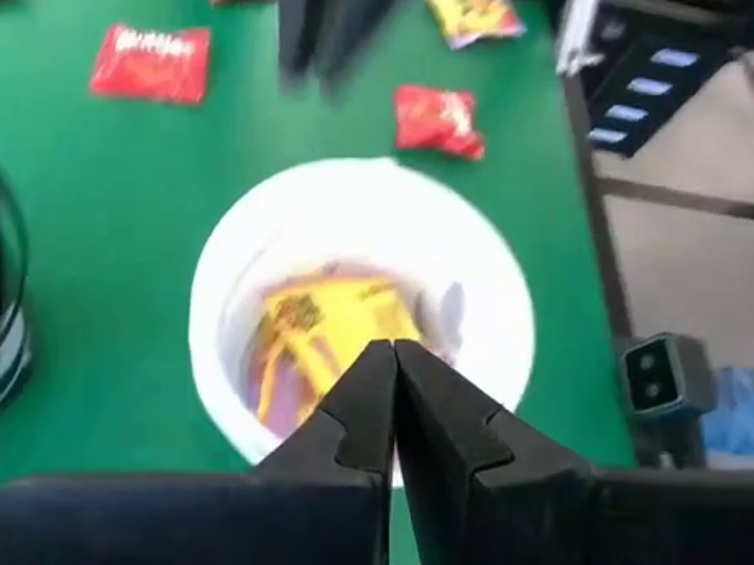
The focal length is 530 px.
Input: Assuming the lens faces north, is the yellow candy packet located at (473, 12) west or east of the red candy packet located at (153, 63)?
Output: east
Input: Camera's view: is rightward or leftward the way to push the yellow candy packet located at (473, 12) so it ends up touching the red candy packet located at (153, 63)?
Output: leftward
